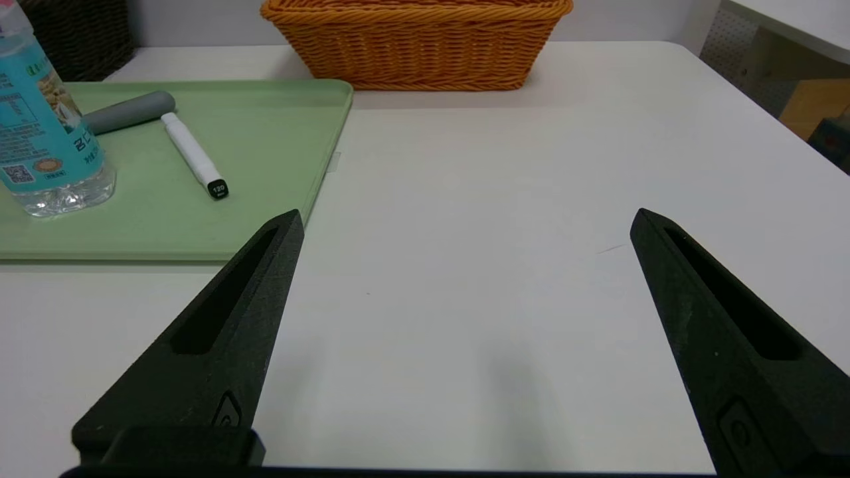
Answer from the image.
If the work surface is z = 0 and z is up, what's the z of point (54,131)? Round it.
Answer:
0.06 m
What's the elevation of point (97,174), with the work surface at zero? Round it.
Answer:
0.02 m
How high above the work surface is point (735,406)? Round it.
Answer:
0.11 m
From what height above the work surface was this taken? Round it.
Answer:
0.18 m
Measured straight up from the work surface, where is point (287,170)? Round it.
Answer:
0.00 m
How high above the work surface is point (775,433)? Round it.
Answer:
0.12 m
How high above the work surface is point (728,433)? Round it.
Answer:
0.11 m
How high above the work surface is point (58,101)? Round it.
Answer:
0.07 m
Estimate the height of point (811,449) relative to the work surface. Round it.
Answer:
0.12 m
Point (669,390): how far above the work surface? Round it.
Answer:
0.00 m
